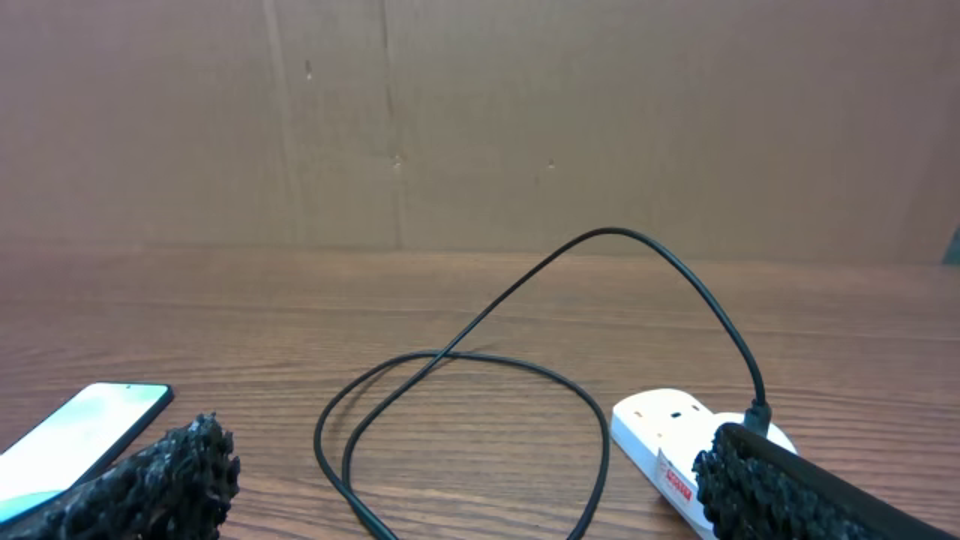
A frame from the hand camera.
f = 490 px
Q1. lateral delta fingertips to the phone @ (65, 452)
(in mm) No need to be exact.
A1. 284 left

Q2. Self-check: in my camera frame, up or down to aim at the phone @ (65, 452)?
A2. down

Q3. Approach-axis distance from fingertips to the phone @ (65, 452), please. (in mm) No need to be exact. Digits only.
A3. 175

